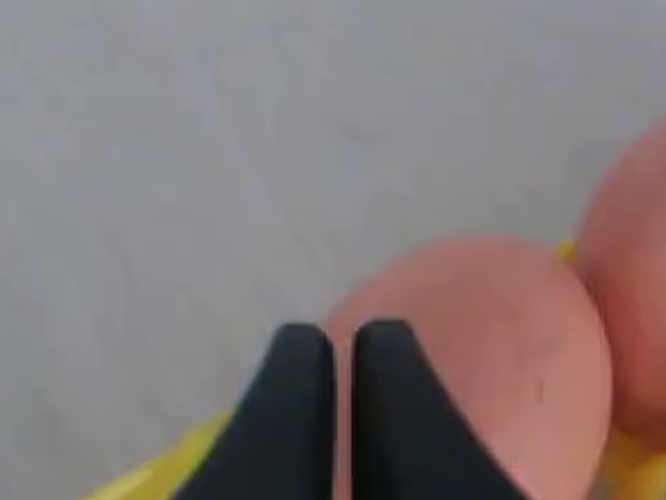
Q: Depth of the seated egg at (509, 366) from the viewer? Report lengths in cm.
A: about 15cm
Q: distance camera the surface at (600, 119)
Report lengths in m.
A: about 0.28m
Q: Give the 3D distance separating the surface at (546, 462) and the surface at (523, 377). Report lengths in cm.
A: about 1cm
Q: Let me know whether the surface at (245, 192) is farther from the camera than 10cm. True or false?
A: true
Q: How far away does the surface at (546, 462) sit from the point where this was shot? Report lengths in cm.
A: about 15cm
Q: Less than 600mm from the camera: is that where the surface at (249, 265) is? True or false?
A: true
